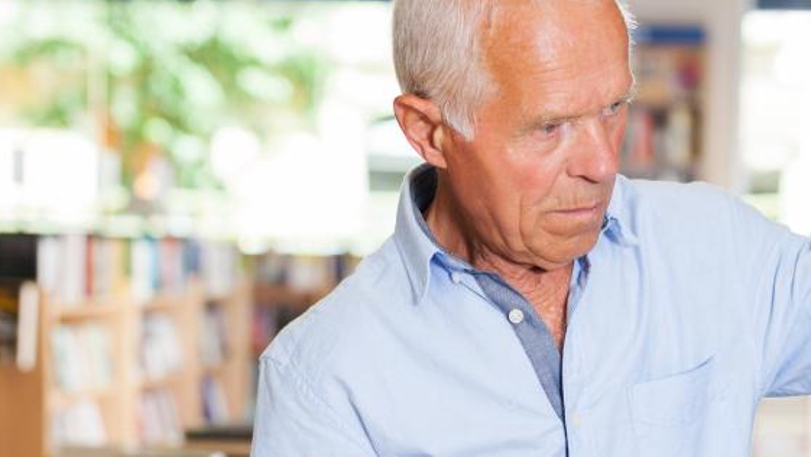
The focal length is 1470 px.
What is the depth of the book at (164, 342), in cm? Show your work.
Edges: (152, 312), (163, 378)
True size ≈ 29.1 cm
Size in the image = √((163 - 152)² + (378 - 312)²) = 67 px
Depth = focal length · true size / size in the image = 1470 · 29.1 / 67 = 638.5 cm
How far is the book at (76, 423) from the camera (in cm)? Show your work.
Edges: (52, 428), (106, 428)
True size ≈ 20.6 cm
Size in the image = 106 - 52 = 54 px
Depth = focal length · true size / size in the image = 1470 · 20.6 / 54 = 560.8 cm
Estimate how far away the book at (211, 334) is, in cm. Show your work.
Edges: (212, 302), (212, 365)
True size ≈ 30.0 cm
Size in the image = 365 - 302 = 63 px
Depth = focal length · true size / size in the image = 1470 · 30.0 / 63 = 700.0 cm
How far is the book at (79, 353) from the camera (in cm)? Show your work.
Edges: (83, 323), (82, 390)
True size ≈ 24.9 cm
Size in the image = √((83 - 82)² + (390 - 323)²) = 67 px
Depth = focal length · true size / size in the image = 1470 · 24.9 / 67 = 546.3 cm
